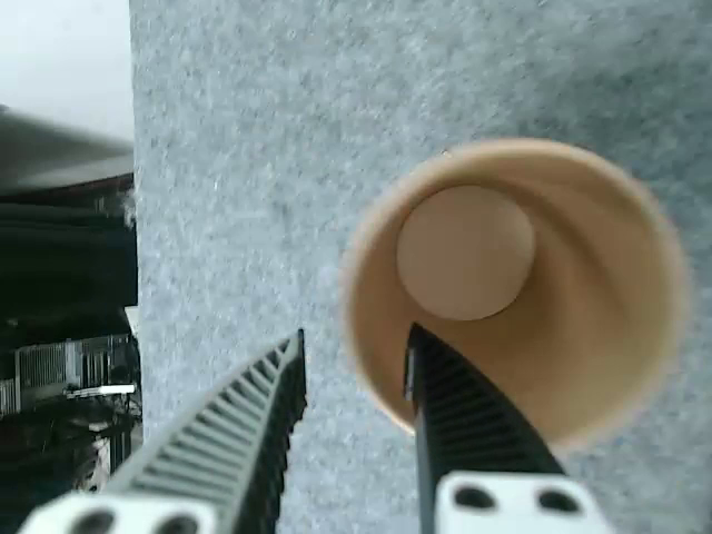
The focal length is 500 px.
The camera sees the bench @ x=246, y=167 at a depth of 21.0 cm.
The camera sees the surface at x=432, y=297 at a depth of 18.2 cm.
The camera sees the surface at x=255, y=229 at a depth of 20.7 cm.
The camera sees the surface at x=333, y=127 at a depth of 19.5 cm.
The camera sees the surface at x=260, y=423 at a depth of 9.4 cm.
